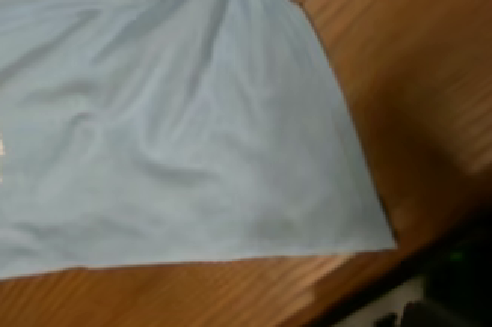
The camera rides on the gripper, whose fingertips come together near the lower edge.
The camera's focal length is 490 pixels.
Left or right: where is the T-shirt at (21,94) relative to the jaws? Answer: left
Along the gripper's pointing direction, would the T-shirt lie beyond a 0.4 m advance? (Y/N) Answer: N
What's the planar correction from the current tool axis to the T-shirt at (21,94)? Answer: 0.111 m left, then 0.038 m down
